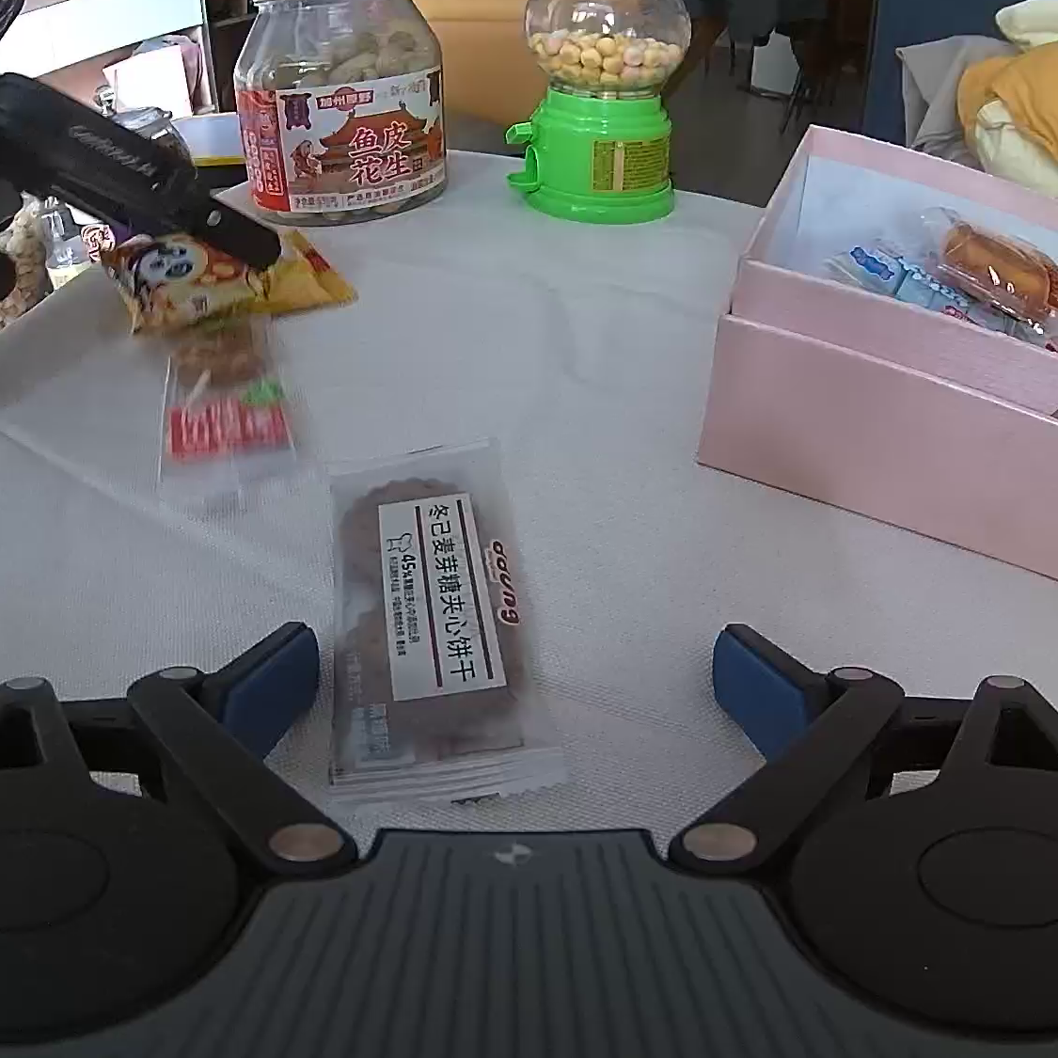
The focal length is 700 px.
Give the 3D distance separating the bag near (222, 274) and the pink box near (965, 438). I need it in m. roughly 0.264 meters
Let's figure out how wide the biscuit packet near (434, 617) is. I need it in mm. Approximately 46 millimeters.
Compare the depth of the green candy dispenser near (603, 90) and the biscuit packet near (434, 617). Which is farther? It would be the green candy dispenser.
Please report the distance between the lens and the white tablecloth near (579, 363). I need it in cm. Roughly 24.4 centimeters from the viewpoint.
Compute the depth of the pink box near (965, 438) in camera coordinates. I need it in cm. Somewhere near 15.6 centimeters.
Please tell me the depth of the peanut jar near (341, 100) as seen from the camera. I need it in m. Estimated at 0.305 meters.
